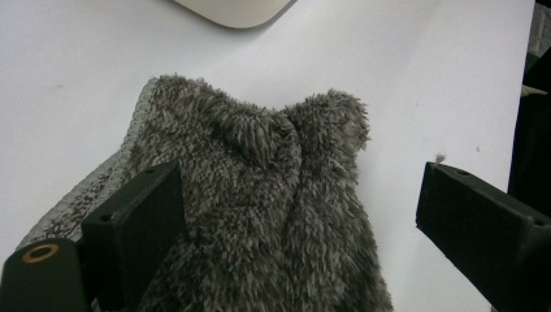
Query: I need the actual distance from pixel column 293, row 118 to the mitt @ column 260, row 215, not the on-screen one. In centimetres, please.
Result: Best guess: 5.5 centimetres.
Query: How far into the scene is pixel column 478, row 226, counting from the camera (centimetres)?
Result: The depth is 7.2 centimetres.
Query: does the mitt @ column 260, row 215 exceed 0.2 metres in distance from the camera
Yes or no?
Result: no
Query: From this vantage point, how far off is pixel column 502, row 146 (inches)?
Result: Looks like 7.1 inches.
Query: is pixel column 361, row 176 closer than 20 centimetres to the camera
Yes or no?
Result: yes
